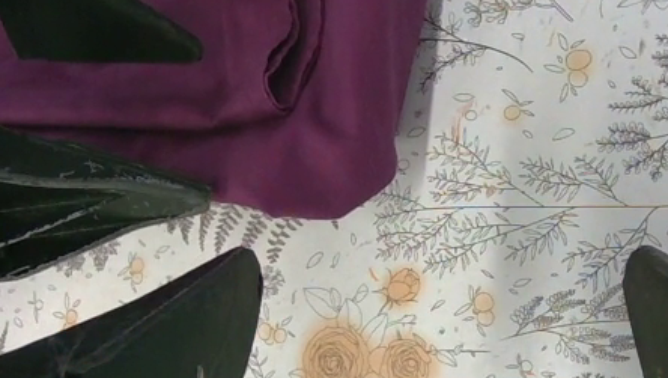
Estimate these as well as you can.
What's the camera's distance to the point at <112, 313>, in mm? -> 107mm
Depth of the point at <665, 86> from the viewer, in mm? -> 288mm
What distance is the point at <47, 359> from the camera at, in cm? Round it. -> 9cm
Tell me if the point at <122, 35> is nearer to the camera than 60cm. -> Yes
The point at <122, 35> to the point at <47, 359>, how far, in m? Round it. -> 0.23m
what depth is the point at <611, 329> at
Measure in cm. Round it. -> 28cm
